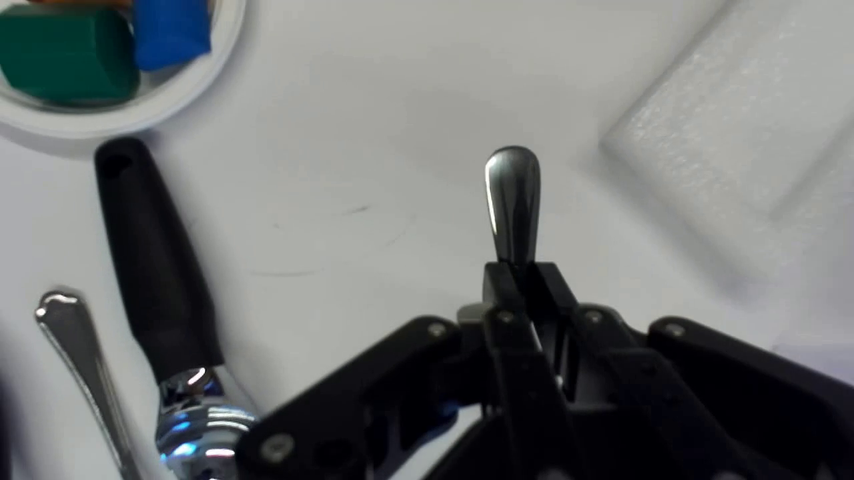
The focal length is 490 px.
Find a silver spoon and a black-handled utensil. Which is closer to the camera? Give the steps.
Silver spoon: pixel (513, 193), depth ≈ 17.1 cm
Black-handled utensil: pixel (153, 259), depth ≈ 22.5 cm
Comparison: 17.1 < 22.5
Closer: silver spoon
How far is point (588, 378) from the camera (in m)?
0.117
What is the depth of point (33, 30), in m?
0.204
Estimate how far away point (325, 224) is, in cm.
25.6
